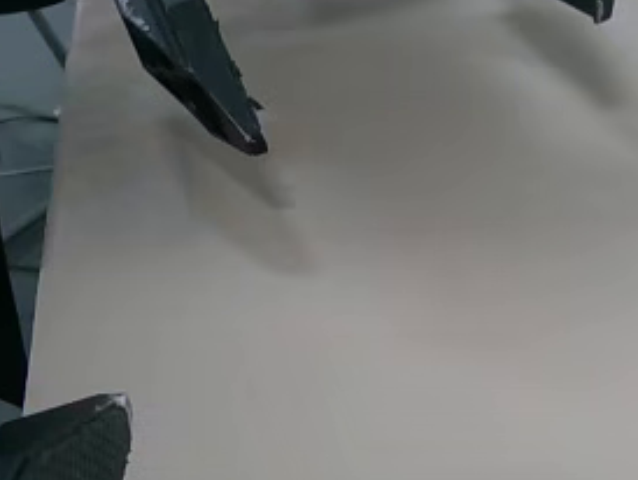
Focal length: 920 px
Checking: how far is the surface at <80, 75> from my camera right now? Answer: About 236 mm.
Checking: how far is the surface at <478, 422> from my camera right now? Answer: 138 mm from the camera.
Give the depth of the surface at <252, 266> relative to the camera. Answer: Its depth is about 175 mm.
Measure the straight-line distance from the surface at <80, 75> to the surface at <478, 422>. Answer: Roughly 146 mm.
